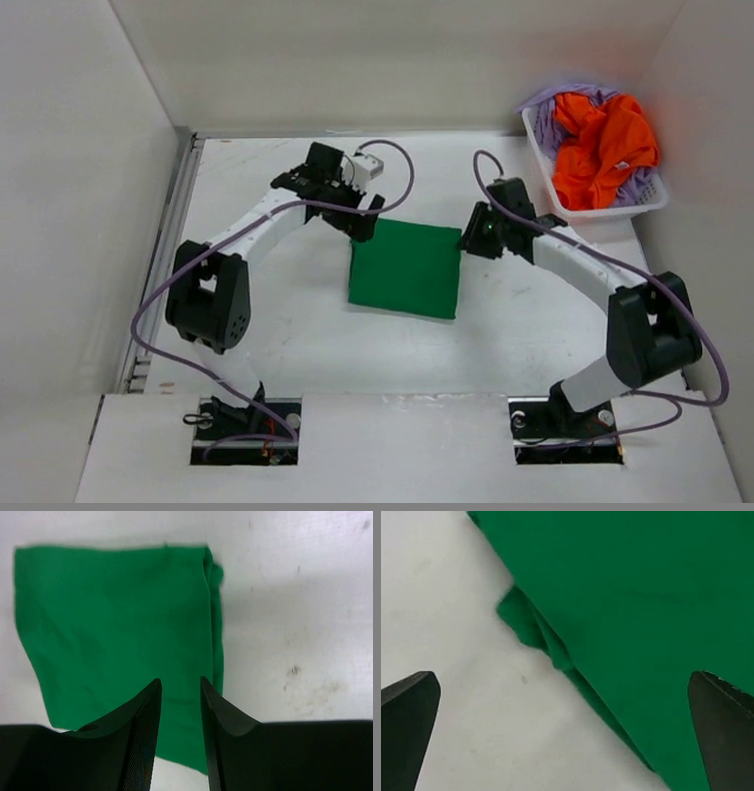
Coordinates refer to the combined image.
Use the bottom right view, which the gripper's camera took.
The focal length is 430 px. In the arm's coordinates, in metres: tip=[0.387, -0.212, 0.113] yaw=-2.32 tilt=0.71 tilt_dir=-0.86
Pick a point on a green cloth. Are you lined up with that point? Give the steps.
Green cloth: at (750, 550)
Spot straight below the gripper: (551, 636)
Gap right in the image ~ 0.112 m
Gap up in the image ~ 0.045 m
Image right, in the arm's axes = (cos(yaw), sin(yaw)) = (cos(-2.32), sin(-2.32)) = (-0.681, -0.732)
Image up, in the arm's axes = (-sin(yaw), cos(yaw)) = (0.732, -0.681)
Move = gap right * image right + gap up * image up = 0.112 * (-0.681, -0.732) + 0.045 * (0.732, -0.681) = (-0.043, -0.113) m
Goal = tip + move = (0.387, -0.212) + (-0.043, -0.113) = (0.344, -0.325) m
Distance to move = sqrt((-0.043)**2 + (-0.113)**2) = 0.121 m
Lined up (within 0.02 m)? 0.121 >= 0.02, so no
